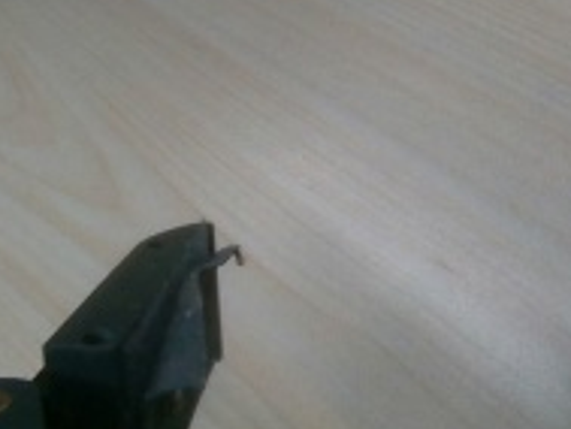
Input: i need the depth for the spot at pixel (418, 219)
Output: 14.2 cm
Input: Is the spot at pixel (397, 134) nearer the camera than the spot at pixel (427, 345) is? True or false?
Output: false
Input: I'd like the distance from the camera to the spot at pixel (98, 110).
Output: 17.9 cm
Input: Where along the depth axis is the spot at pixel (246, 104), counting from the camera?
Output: 16.8 cm
